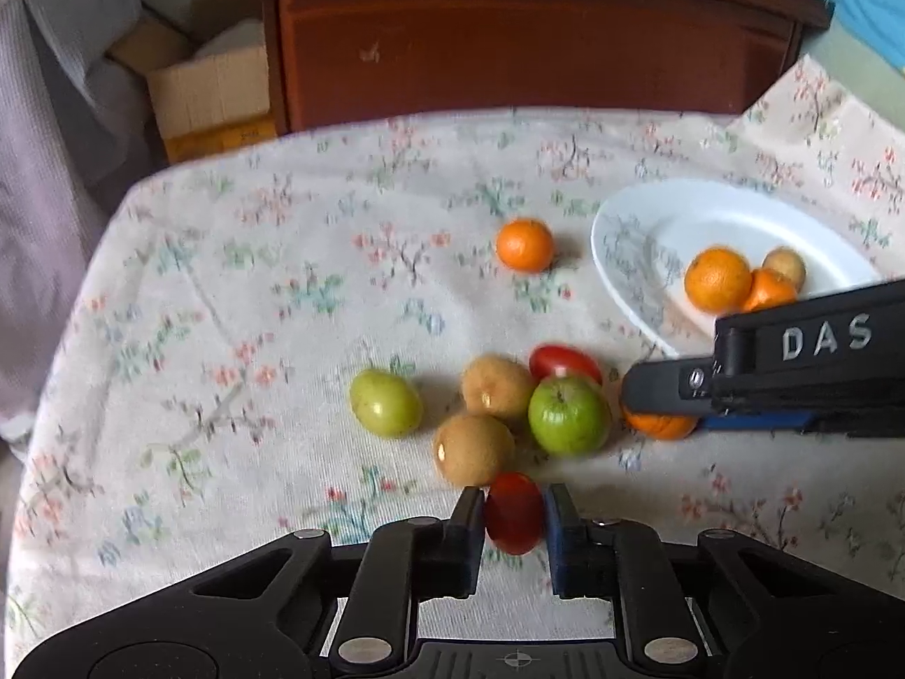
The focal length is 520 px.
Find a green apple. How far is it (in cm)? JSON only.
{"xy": [567, 415], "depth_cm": 17.9}
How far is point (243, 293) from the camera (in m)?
0.240
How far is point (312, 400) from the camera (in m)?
0.202
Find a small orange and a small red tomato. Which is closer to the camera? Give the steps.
Small orange: pixel (525, 244), depth ≈ 25.3 cm
Small red tomato: pixel (514, 513), depth ≈ 14.0 cm
Comparison: 14.0 < 25.3
Closer to the camera: small red tomato
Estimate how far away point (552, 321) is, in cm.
24.4
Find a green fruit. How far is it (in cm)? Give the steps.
Pixel: (385, 401)
Endpoints: (370, 433), (400, 376)
Apparent size = √((400 − 370)² + (433 − 376)²) = 64 px
Physical size ≈ 2.4 cm
Depth = focal length × physical size / apparent size = 520 × 2.4 / 64 = 19.5 cm
